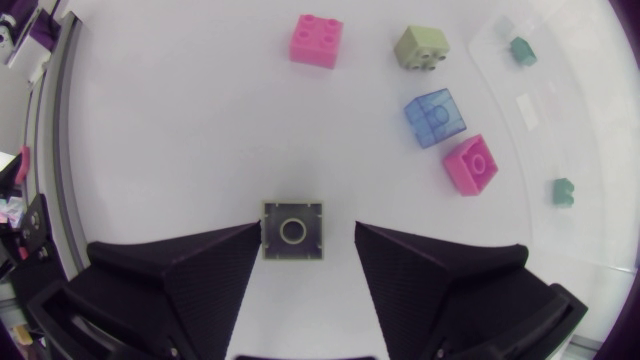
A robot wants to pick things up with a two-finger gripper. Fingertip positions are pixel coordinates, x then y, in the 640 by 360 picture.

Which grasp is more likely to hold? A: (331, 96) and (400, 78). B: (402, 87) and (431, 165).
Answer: B

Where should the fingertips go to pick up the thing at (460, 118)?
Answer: [[390, 139], [454, 99]]

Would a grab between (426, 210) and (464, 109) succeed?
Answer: No

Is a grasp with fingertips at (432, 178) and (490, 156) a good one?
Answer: Yes

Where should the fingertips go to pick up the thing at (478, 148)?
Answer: [[456, 206], [469, 131]]

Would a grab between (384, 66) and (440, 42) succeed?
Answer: Yes

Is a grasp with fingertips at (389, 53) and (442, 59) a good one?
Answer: Yes

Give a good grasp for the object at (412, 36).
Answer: [[397, 31], [440, 79]]

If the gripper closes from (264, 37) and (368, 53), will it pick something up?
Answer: Yes

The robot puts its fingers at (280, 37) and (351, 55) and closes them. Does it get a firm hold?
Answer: Yes

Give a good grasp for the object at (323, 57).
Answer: [[279, 40], [352, 52]]

